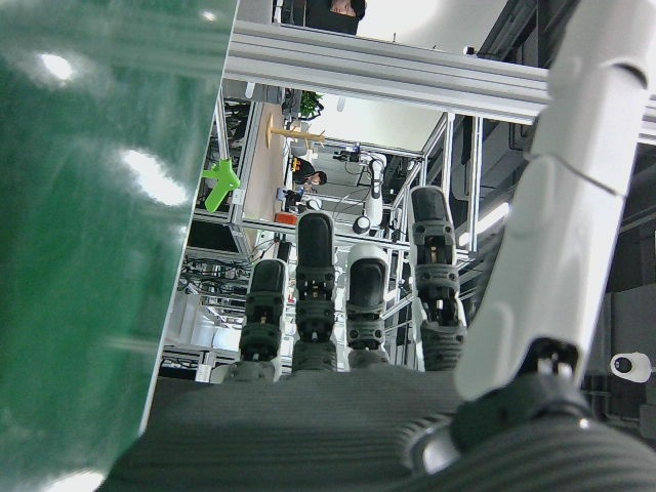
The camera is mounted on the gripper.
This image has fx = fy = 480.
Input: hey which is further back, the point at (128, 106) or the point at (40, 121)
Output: The point at (128, 106).
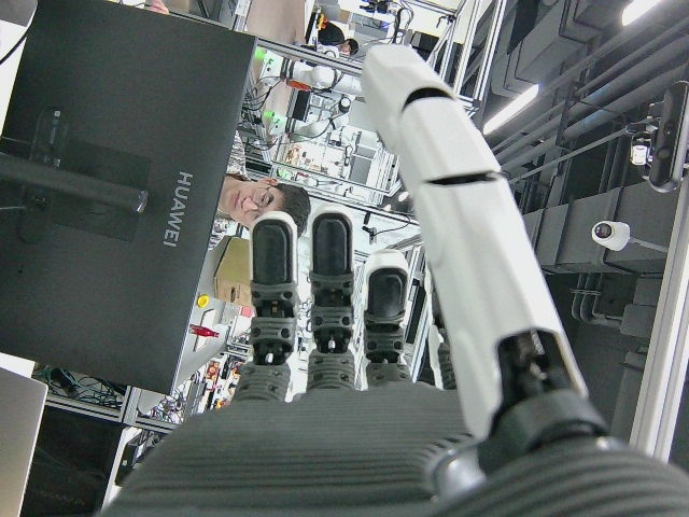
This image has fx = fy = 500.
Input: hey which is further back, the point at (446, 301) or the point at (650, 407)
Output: The point at (650, 407).
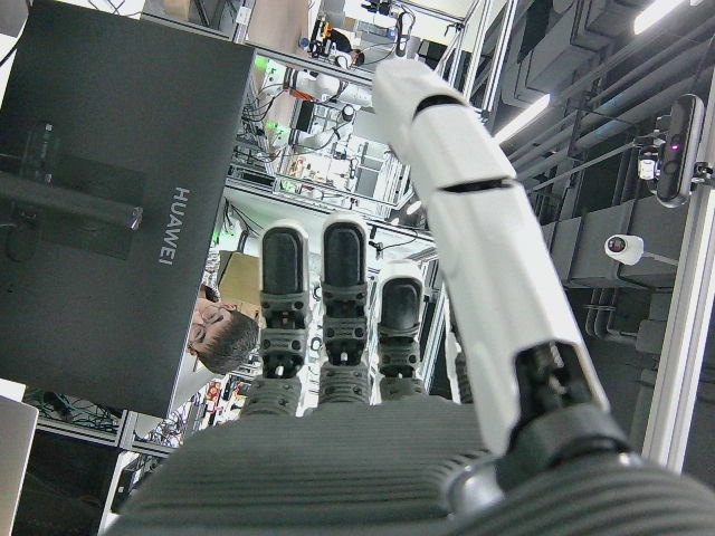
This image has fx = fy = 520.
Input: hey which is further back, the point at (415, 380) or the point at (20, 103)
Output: The point at (20, 103).
